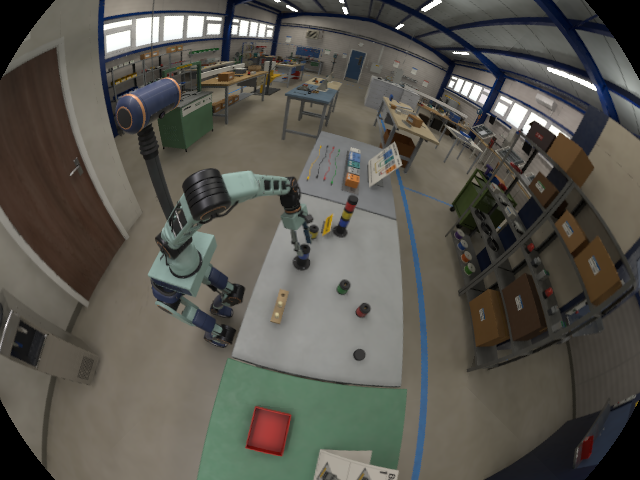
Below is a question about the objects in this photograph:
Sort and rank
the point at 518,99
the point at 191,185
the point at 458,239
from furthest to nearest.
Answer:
the point at 518,99
the point at 458,239
the point at 191,185

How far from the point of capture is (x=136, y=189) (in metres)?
2.081

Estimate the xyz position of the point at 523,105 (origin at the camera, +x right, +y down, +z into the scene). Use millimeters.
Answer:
(6324, -4180, 3555)

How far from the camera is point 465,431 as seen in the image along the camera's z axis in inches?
42.75

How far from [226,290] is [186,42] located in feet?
23.949

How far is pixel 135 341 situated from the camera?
1.133 meters

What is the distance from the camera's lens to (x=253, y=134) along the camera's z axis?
11.081ft

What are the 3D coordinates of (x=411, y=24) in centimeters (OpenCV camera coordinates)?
(405.3, -954.6, 545.3)

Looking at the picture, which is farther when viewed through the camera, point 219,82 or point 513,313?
point 219,82

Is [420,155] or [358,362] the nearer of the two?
[358,362]

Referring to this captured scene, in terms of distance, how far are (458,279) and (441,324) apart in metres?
0.727

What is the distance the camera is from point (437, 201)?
3203 mm

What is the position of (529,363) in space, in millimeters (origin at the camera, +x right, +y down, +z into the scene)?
(2829, 1668, 1554)

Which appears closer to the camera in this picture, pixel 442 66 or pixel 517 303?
pixel 517 303

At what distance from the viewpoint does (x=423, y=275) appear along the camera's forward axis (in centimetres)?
215.0

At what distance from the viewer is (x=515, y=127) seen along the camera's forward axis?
4.084m

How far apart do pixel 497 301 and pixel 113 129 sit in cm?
706.4

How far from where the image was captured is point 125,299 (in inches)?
51.17

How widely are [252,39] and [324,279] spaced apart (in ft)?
37.314

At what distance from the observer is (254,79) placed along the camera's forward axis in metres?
3.835

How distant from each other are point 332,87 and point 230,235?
3706mm

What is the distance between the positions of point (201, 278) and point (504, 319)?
7.908 feet

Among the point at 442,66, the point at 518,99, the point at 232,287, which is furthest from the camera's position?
the point at 442,66
